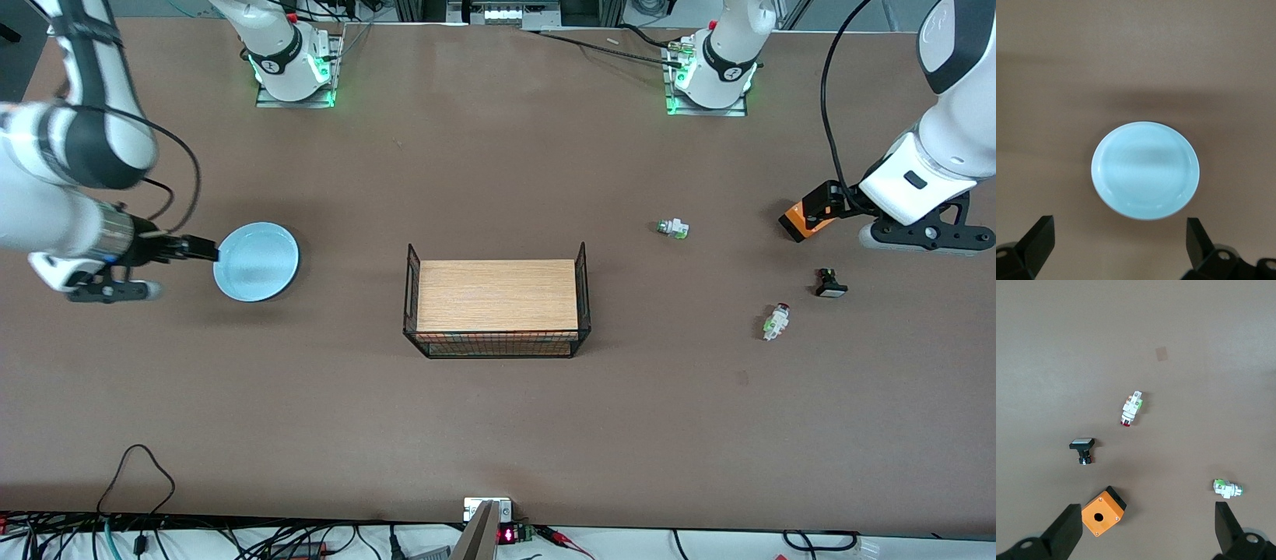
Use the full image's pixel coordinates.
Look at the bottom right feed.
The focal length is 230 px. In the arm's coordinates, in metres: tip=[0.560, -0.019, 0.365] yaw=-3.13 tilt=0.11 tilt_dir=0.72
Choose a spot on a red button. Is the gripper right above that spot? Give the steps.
Red button: at (1131, 408)
Going straight down, the gripper lands at: (1173, 423)
Offset right in the image ≈ -0.090 m
Offset up in the image ≈ 0.039 m
Image right, in the arm's axes = (cos(yaw), sin(yaw)) = (cos(-3.13), sin(-3.13)) = (-1.000, -0.012)
Image up, in the arm's axes = (-sin(yaw), cos(yaw)) = (0.012, -1.000)
Move = offset right × image right + offset up × image up = -0.090 × (-1.000, -0.012) + 0.039 × (0.012, -1.000) = (0.090, -0.038) m
Target = tip + move = (0.560, -0.019) + (0.090, -0.038) = (0.650, -0.057) m
Length of the move = √(0.090² + (-0.038)²) = 0.098 m
Lined up (within 0.02 m)? 0.098 ≥ 0.02, so no
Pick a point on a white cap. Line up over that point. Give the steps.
White cap: at (1082, 449)
Going straight down, the gripper lands at: (1173, 423)
Offset right in the image ≈ -0.207 m
Offset up in the image ≈ -0.054 m
Image right, in the arm's axes = (cos(yaw), sin(yaw)) = (cos(-3.13), sin(-3.13)) = (-1.000, -0.012)
Image up, in the arm's axes = (-sin(yaw), cos(yaw)) = (0.012, -1.000)
Move = offset right × image right + offset up × image up = -0.207 × (-1.000, -0.012) + (-0.054) × (0.012, -1.000) = (0.206, 0.056) m
Target = tip + move = (0.560, -0.019) + (0.206, 0.056) = (0.766, 0.037) m
Length of the move = √(0.206² + 0.056²) = 0.213 m
Lined up before the move (within 0.02 m)? 0.213 ≥ 0.02, so no
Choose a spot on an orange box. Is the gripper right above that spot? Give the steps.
Orange box: at (1103, 509)
Going straight down, the gripper lands at: (1173, 423)
Offset right in the image ≈ -0.155 m
Offset up in the image ≈ -0.184 m
Image right, in the arm's axes = (cos(yaw), sin(yaw)) = (cos(-3.13), sin(-3.13)) = (-1.000, -0.012)
Image up, in the arm's axes = (-sin(yaw), cos(yaw)) = (0.012, -1.000)
Move = offset right × image right + offset up × image up = -0.155 × (-1.000, -0.012) + (-0.184) × (0.012, -1.000) = (0.153, 0.186) m
Target = tip + move = (0.560, -0.019) + (0.153, 0.186) = (0.713, 0.167) m
Length of the move = √(0.153² + 0.186²) = 0.241 m
Lined up (within 0.02 m)? 0.241 ≥ 0.02, so no
